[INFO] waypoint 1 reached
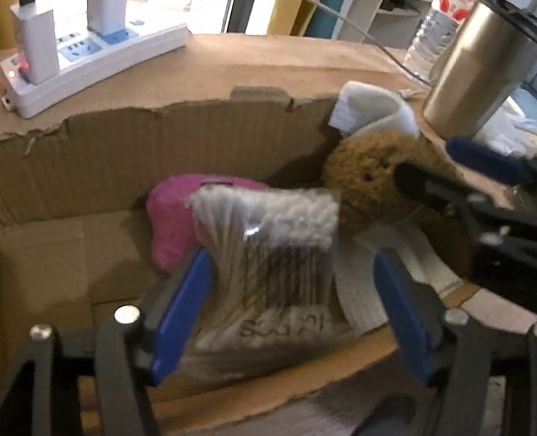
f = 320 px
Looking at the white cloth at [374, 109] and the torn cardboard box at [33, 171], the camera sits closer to the torn cardboard box.
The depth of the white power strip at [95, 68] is 21.6 centimetres.
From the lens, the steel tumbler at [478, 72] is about 23.1 centimetres away.
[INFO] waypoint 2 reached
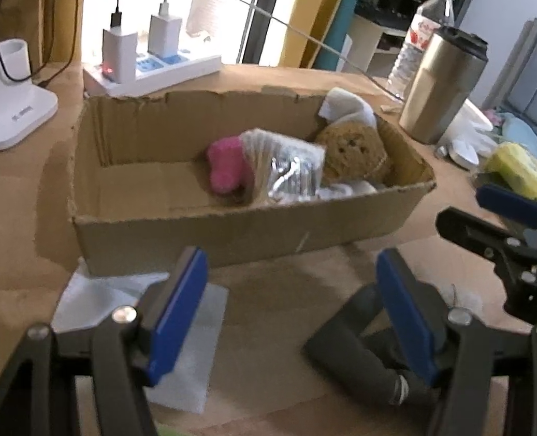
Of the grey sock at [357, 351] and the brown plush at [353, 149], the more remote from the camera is the brown plush.
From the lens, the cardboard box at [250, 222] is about 17.5 centimetres away.
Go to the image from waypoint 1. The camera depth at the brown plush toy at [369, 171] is 15.9 centimetres.
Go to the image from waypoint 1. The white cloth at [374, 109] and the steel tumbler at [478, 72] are 16.8 centimetres apart.
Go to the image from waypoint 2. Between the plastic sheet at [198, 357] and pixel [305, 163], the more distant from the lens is pixel [305, 163].
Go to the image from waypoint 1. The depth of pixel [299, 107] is 16.5 centimetres.
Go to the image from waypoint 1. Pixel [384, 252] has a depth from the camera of 11.1 centimetres.
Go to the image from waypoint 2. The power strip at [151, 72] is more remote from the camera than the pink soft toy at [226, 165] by 7.4 centimetres.
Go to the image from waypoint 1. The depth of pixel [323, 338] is 13.2 centimetres.
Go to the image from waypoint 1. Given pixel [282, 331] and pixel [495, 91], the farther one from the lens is pixel [495, 91].
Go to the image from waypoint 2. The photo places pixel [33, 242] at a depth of 18.7 centimetres.
